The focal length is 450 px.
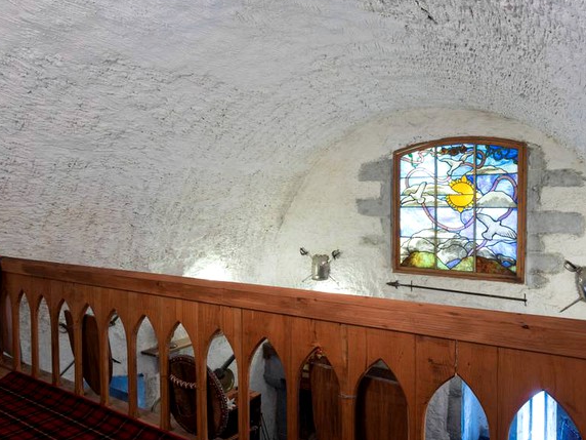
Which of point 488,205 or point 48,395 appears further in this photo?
point 488,205

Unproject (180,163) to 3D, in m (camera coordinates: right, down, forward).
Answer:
(-0.70, -0.35, 2.90)

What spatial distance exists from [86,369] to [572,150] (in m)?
3.03

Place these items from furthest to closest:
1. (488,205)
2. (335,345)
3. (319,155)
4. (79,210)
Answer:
1. (319,155)
2. (488,205)
3. (79,210)
4. (335,345)

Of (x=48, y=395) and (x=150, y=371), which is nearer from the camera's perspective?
(x=48, y=395)

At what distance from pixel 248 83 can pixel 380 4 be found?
106cm

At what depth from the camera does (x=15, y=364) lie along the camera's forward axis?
1.95 metres

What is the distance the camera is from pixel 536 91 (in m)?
1.88

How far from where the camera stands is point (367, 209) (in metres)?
3.83

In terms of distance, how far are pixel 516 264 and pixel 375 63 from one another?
1881 mm

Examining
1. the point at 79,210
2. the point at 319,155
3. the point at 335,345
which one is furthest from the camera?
the point at 319,155

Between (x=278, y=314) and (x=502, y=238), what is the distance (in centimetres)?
266

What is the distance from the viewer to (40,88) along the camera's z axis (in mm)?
1969

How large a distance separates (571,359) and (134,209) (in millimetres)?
2737

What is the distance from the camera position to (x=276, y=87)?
2.59 m

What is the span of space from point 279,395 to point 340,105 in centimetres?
331

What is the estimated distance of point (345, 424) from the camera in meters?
1.03

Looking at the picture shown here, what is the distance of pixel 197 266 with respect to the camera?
12.4 feet

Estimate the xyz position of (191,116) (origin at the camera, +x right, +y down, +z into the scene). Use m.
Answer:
(-0.56, -0.57, 2.56)

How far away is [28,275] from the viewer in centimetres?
182

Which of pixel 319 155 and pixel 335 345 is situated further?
pixel 319 155

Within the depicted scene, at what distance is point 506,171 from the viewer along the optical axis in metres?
3.21

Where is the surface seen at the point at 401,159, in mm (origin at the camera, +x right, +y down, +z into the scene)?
(905, -504, 3685)
